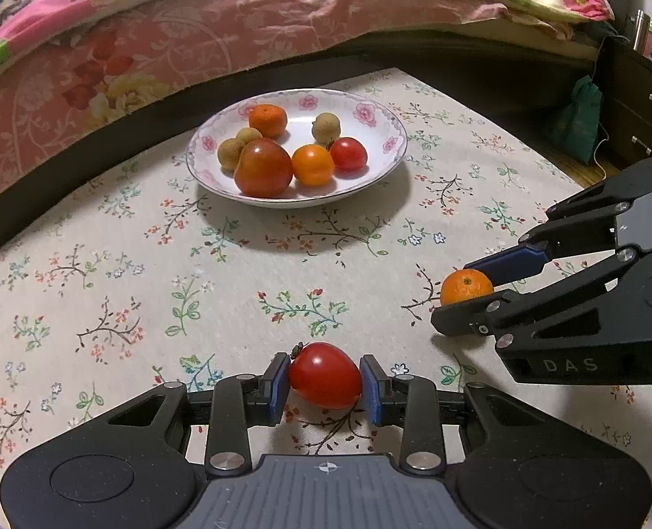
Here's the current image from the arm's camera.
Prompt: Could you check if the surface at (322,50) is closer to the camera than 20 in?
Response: yes

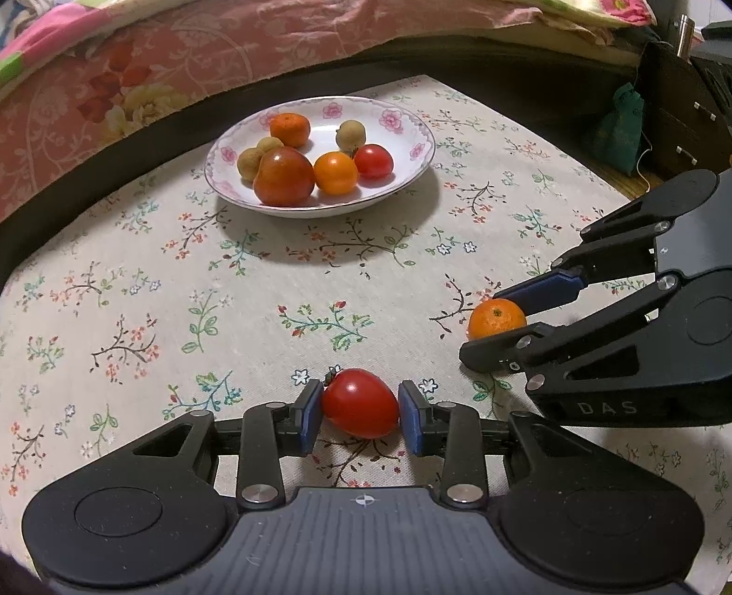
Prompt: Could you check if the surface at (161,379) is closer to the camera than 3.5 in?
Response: no

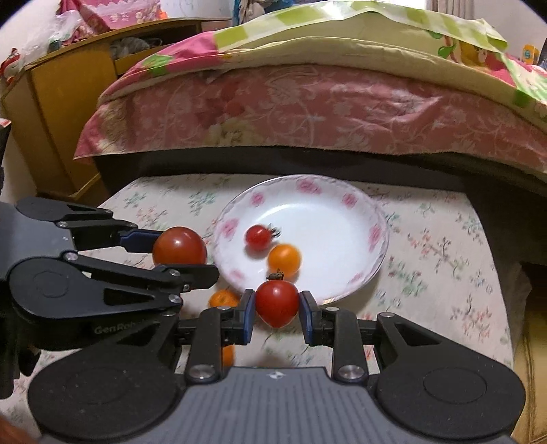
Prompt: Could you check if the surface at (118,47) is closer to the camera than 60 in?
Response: yes

